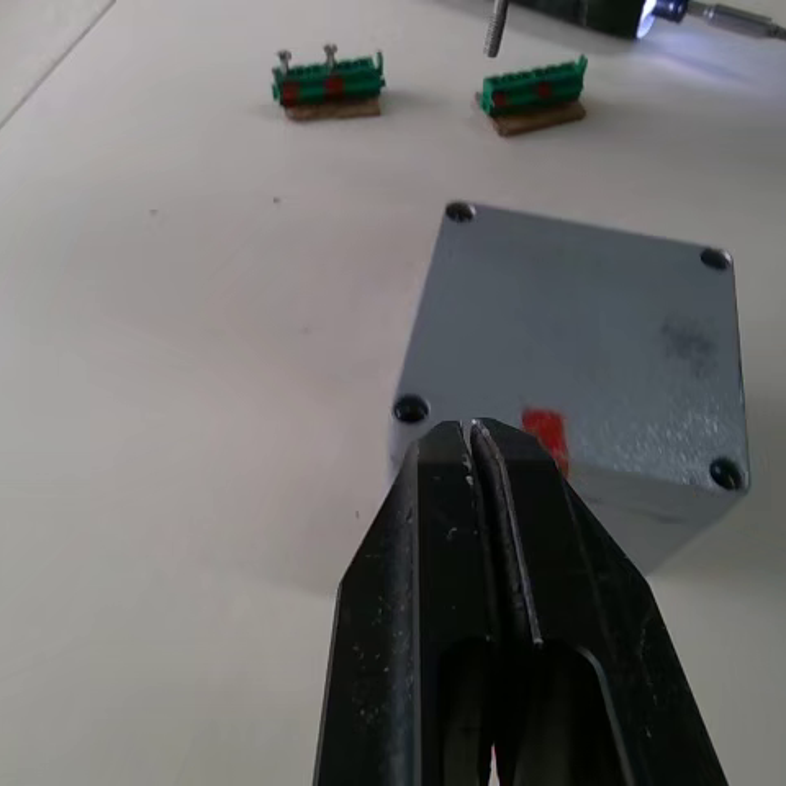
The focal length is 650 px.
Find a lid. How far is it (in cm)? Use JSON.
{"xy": [577, 351], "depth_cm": 13.7}
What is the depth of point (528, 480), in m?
0.073
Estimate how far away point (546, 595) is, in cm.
6.1
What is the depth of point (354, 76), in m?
0.274
